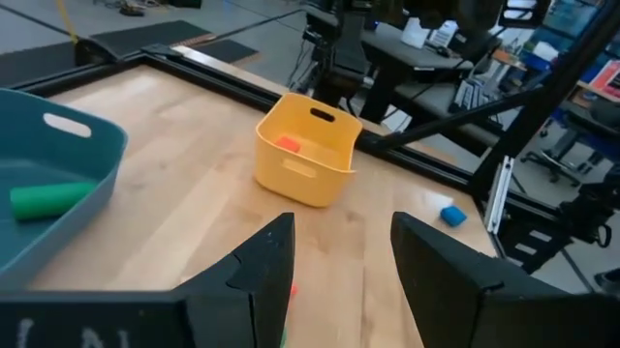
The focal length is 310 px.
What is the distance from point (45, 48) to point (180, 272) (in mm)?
2609

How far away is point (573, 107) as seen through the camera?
3509mm

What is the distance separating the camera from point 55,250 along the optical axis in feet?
0.839

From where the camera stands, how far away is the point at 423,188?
0.596 metres

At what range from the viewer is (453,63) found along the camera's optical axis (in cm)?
105.5

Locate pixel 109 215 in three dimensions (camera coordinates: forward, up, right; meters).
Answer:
(0.316, -0.039, -0.206)

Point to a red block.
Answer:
[288,143]

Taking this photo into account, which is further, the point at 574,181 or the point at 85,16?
the point at 574,181

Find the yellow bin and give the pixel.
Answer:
(305, 153)

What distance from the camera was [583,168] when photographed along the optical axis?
3.582m

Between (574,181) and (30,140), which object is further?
(574,181)

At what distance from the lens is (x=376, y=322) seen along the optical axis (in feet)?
1.065

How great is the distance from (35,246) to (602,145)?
4.590m

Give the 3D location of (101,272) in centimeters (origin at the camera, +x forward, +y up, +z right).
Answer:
(26.9, -8.3, -18.3)

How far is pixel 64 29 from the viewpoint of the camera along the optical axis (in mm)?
2383

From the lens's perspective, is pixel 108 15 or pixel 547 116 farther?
pixel 108 15

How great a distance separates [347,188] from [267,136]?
0.150 meters

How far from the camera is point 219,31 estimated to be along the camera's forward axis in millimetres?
3561

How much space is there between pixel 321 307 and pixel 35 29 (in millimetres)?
3013
